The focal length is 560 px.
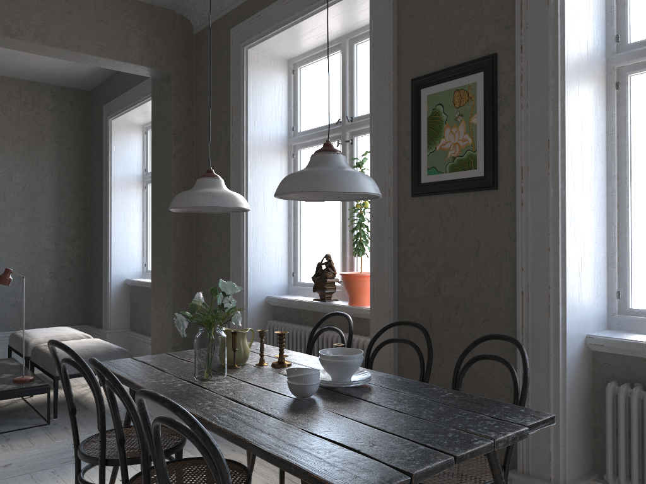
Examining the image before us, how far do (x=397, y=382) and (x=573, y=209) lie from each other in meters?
1.02

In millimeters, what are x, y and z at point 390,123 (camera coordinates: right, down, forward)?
(234, -638, 2996)

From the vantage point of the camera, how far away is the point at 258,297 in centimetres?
424

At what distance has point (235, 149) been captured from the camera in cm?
427

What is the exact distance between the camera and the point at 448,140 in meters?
2.73

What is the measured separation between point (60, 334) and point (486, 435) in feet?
15.4

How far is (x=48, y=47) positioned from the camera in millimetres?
4168

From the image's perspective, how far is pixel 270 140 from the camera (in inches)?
170

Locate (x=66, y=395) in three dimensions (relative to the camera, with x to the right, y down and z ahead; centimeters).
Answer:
(-119, 65, 238)

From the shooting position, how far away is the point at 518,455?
2.40 m

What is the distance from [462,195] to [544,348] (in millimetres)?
801

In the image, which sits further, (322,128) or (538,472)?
(322,128)

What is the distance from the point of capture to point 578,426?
2.33 m

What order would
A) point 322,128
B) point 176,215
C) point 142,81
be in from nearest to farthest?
point 322,128, point 176,215, point 142,81

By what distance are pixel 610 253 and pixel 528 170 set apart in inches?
22.0

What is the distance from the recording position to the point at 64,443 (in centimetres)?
366

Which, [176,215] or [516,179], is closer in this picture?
[516,179]

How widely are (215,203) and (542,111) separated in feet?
4.77

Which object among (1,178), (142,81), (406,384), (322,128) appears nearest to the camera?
(406,384)

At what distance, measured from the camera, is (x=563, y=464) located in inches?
89.6

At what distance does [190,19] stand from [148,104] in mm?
1279

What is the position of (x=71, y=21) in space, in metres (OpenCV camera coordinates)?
(-2.09, -1.68, 4.24)

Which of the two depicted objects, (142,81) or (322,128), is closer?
(322,128)
